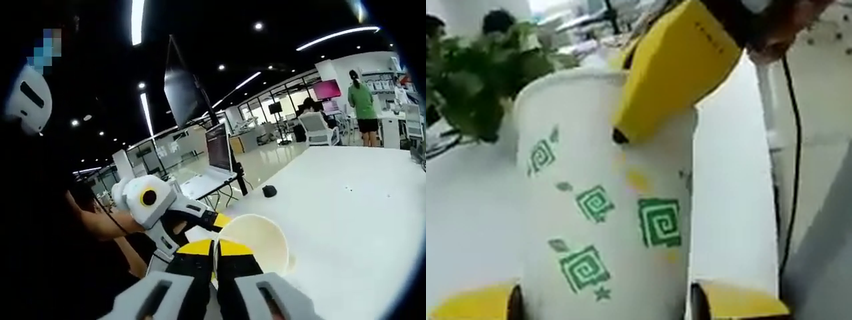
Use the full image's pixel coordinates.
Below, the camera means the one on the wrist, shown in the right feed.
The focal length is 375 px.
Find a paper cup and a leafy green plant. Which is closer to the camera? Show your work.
Paper cup: at (607, 209), depth ≈ 9.5 cm
Leafy green plant: at (479, 73), depth ≈ 77.7 cm
Compare the depths: 9.5 < 77.7
Closer to the camera: paper cup
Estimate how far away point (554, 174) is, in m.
0.108
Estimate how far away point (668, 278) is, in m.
0.092
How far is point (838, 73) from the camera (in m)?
2.600
